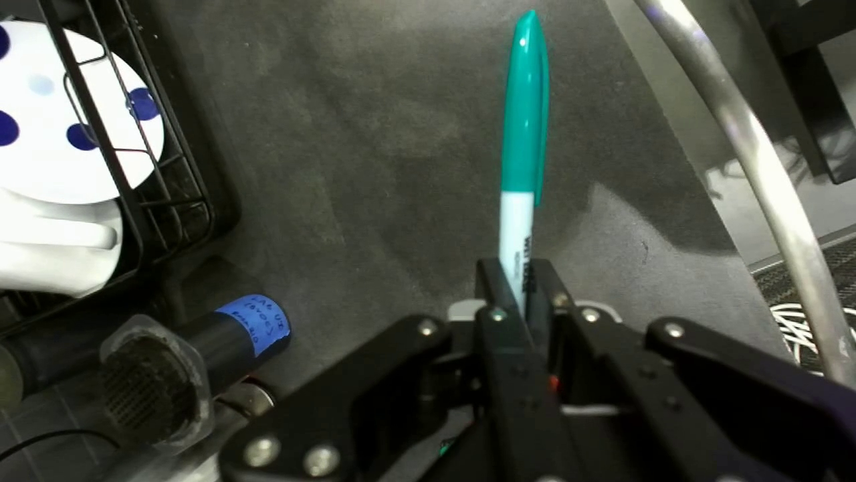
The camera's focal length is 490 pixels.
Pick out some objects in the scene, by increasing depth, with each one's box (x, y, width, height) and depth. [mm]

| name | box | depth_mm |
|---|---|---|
| black cylindrical bottle | [100, 295, 191, 149] | 326 |
| white mug | [0, 188, 122, 109] | 358 |
| white polka dot plate | [0, 21, 164, 183] | 359 |
| black wire dish rack | [0, 0, 239, 335] | 393 |

